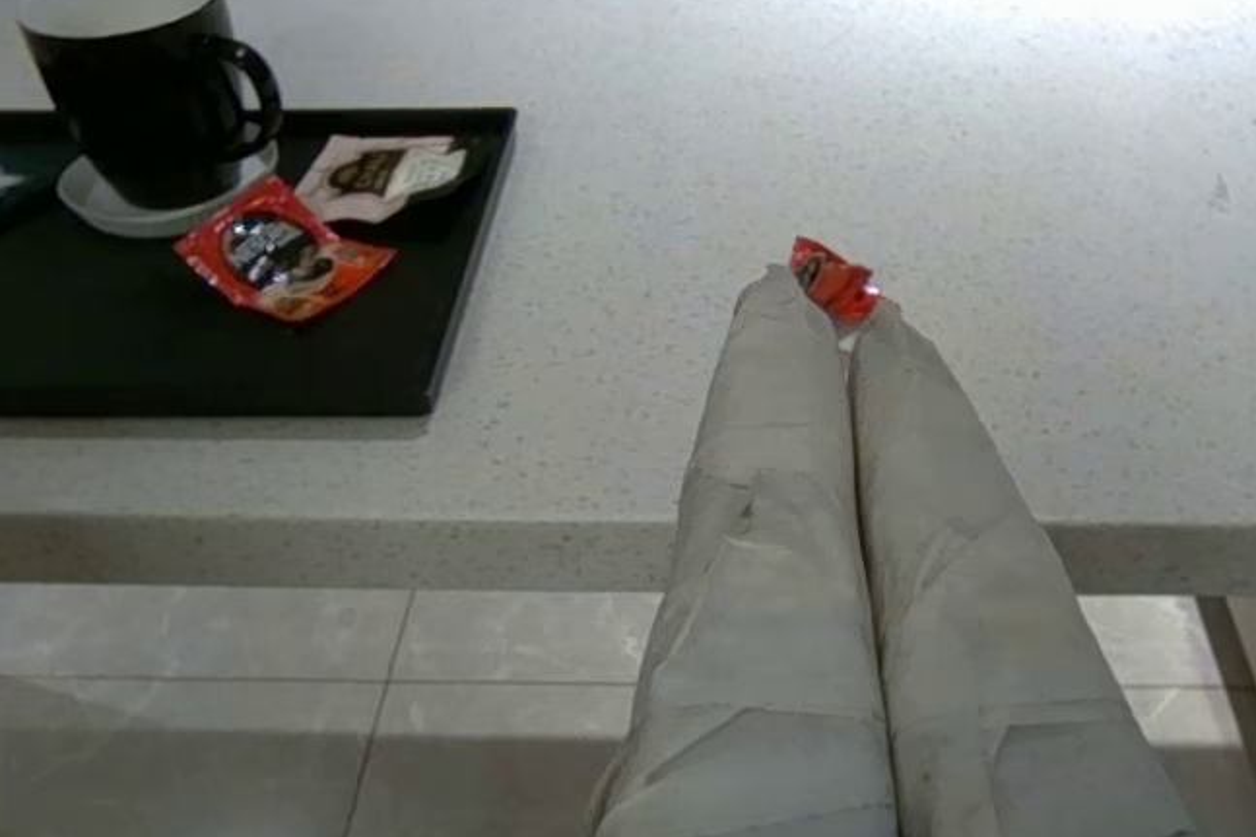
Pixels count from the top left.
How broad is the small red sachet located at (259, 249)? No need to be exact. Answer: approximately 75mm
Depth of the small red sachet located at (259, 249) from the viewer? No need to be exact. Answer: approximately 562mm
